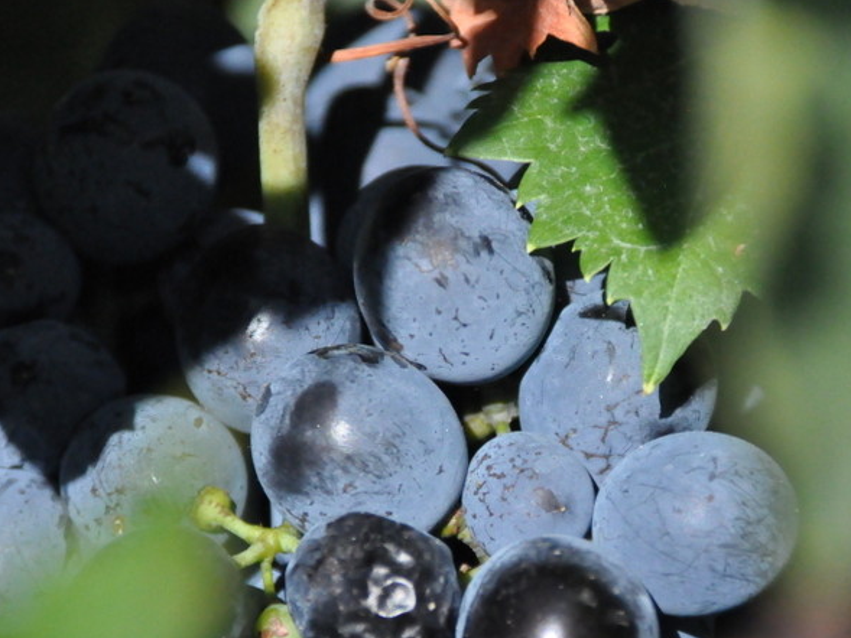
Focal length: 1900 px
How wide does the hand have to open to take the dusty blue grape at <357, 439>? Maybe 0.015 meters.
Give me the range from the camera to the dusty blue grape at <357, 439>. Approximately 0.130 meters.
